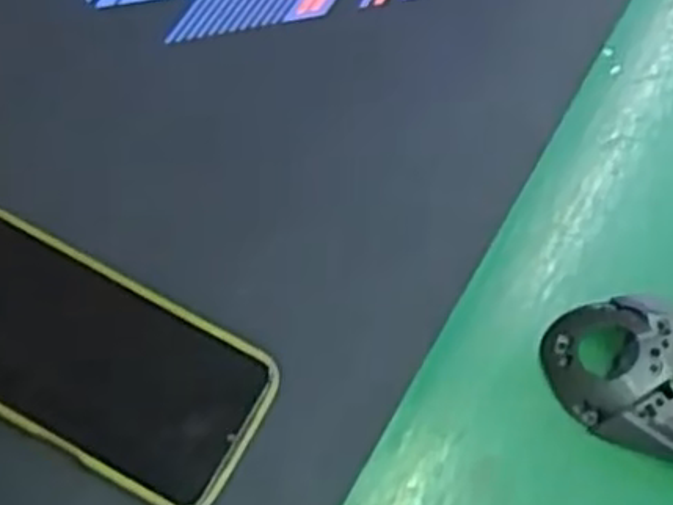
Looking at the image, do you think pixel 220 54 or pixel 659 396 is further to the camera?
pixel 220 54

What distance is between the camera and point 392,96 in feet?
1.644

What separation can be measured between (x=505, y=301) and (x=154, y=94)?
20.3cm

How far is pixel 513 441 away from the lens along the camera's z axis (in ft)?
1.472

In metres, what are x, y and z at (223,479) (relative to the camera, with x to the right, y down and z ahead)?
(-0.048, 0.095, 0.405)

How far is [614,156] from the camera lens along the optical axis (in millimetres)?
505

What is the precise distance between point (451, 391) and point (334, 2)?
8.44 inches

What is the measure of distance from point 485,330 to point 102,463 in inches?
7.33

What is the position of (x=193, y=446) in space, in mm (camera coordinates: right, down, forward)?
(-61, 82, 410)

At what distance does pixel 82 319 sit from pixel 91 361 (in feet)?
0.067

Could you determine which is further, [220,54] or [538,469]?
[220,54]

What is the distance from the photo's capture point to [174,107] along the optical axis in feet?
1.606

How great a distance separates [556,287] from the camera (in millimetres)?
476

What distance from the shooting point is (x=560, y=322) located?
46.2 cm

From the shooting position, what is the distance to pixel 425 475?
437 millimetres

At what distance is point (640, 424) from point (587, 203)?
117mm

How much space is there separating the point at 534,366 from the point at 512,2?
0.644 feet

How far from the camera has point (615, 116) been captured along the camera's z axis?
0.512m

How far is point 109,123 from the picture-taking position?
48.1 centimetres

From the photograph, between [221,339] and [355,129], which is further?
[355,129]

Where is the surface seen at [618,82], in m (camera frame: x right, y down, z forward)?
(0.149, -0.090, 0.520)
